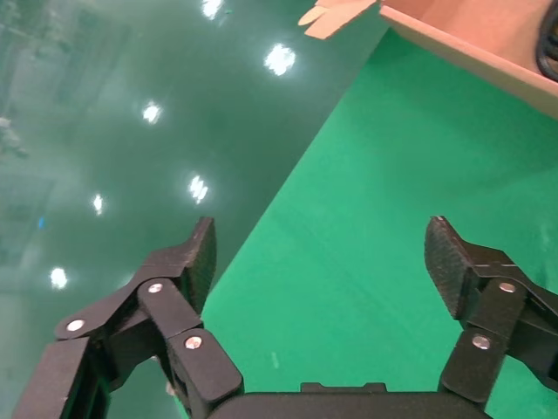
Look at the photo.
Checking: how far is the box at pixel (486, 65) from my camera right now?
25.6 cm.
is the spot at pixel (555, 44) further away than 16 cm from cam
Yes.
Give the depth of the spot at pixel (391, 167) relative to the camera.
32.6 cm.
Is the spot at pixel (357, 342) set back farther from the camera than the spot at pixel (266, 340)?
No.
